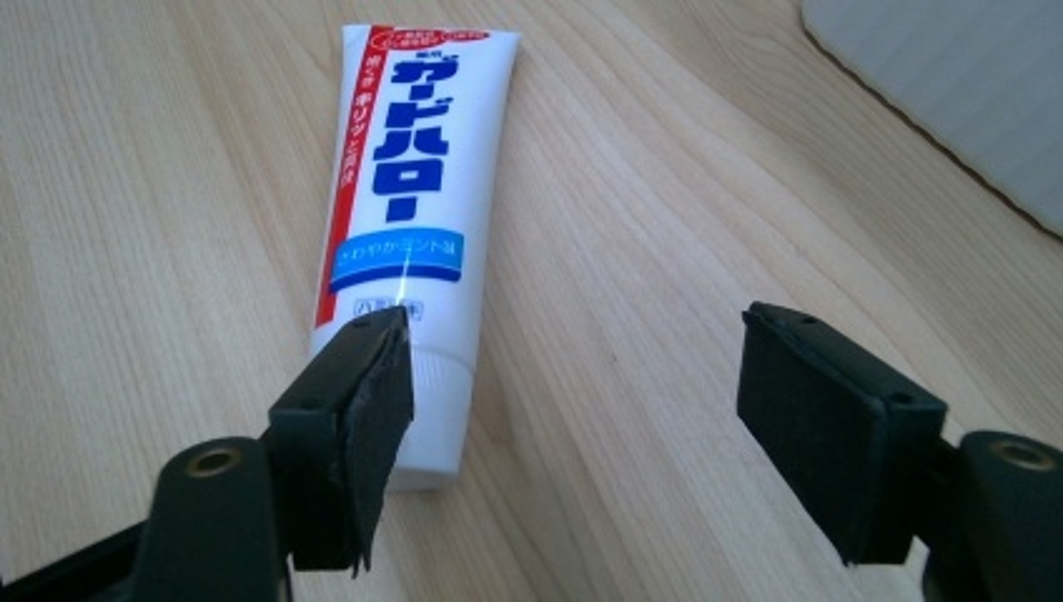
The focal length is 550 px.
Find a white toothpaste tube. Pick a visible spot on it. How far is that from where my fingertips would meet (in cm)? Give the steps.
Where the fingertips would meet: at (573, 332), depth ~ 11.2 cm
White toothpaste tube: at (427, 76), depth ~ 16.7 cm
Ahead = object depth - fingertip depth = 16.7 - 11.2 = 5.5 cm
Right of the fingertips ~ -4.1 cm
Down from the fingertips ~ -7.5 cm
Straight-line distance = sqrt(ahead**2 + right**2 + down**2) = sqrt(5.5**2 + (-4.1)**2 + (-7.5)**2) = 10.2 cm
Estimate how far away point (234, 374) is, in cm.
15.1
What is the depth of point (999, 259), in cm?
18.2
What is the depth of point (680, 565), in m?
0.14
